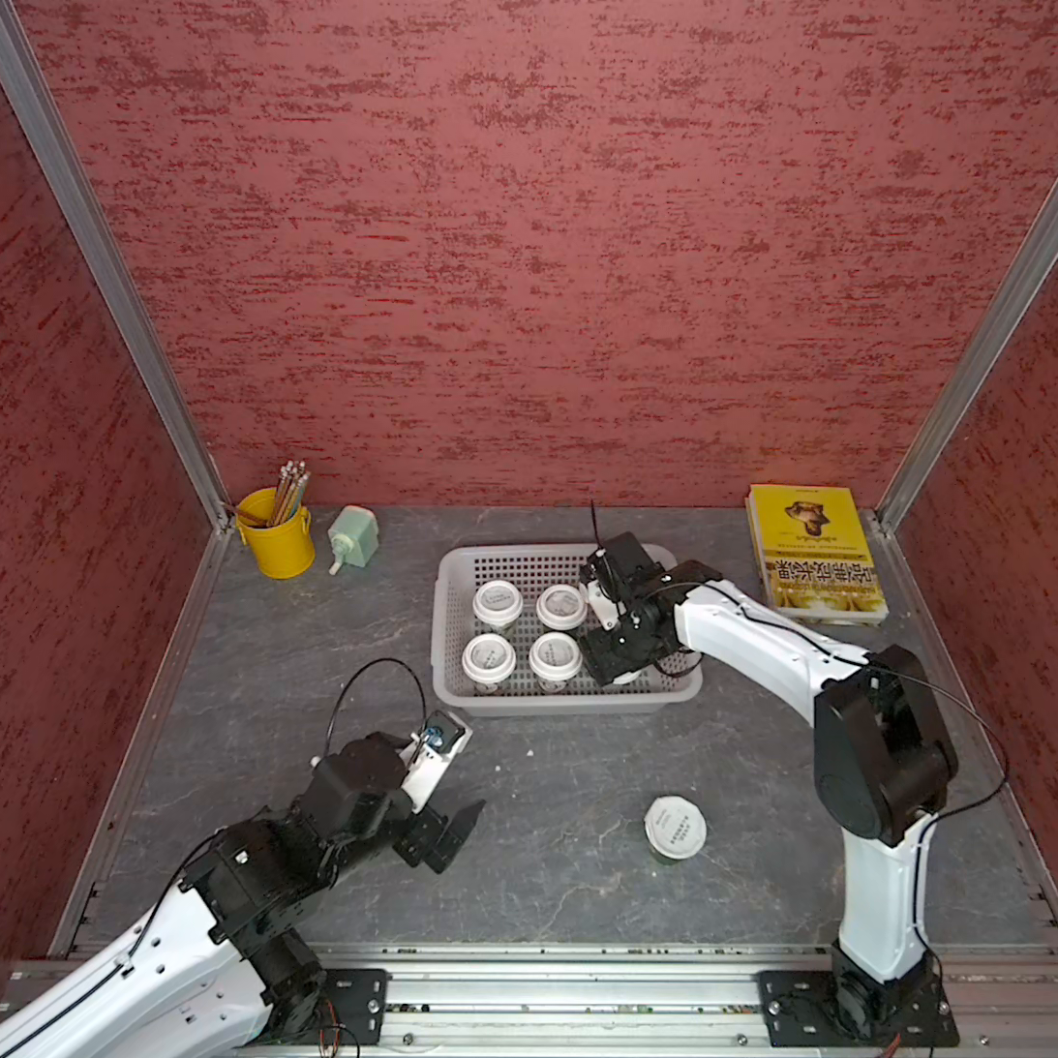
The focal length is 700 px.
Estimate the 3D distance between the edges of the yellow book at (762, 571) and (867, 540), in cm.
19.1
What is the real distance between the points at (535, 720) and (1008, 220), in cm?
88.9
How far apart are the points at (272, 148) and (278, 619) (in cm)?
63.2
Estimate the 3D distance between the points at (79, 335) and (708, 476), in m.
0.950
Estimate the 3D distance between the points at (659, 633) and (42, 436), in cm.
73.7
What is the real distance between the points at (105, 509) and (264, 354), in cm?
30.9
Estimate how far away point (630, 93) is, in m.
0.768
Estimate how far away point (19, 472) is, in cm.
77.4
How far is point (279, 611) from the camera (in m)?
1.091
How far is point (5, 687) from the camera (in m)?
0.755
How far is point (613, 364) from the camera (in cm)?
103.9
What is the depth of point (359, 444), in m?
1.160
